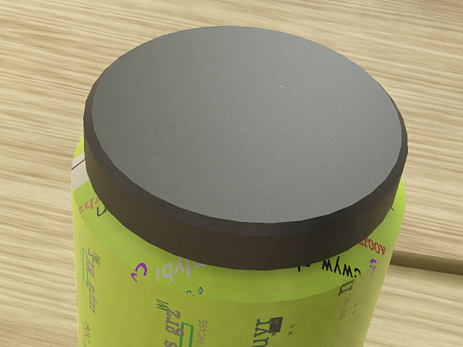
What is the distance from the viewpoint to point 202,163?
200 millimetres

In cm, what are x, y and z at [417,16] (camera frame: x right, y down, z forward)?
(10.0, -8.4, 47.4)

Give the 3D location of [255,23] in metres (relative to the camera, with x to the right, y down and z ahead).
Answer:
(0.012, -0.077, 0.455)

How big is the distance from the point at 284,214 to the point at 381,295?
5.84 inches

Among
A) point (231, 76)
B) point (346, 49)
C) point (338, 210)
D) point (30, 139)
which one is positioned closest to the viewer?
point (338, 210)

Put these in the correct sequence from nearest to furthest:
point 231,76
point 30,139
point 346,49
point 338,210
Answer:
1. point 338,210
2. point 231,76
3. point 30,139
4. point 346,49

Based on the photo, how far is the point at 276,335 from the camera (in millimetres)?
207

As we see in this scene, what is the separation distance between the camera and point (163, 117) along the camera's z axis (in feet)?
0.69

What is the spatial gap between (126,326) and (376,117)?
0.264 ft

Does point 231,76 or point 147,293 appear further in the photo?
point 231,76

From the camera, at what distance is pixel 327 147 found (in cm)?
20.8

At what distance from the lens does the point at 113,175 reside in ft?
0.64

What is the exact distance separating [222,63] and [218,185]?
1.81 inches

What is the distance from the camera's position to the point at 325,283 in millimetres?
202

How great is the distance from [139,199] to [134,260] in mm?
17

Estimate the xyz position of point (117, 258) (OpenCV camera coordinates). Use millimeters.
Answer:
(-26, 20, 203)

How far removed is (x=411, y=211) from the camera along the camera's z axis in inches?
14.25

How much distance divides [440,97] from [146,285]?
0.26m

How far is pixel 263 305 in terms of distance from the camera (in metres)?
0.20

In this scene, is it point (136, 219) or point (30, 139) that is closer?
point (136, 219)

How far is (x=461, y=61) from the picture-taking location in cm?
44.7

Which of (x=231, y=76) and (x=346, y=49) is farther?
(x=346, y=49)
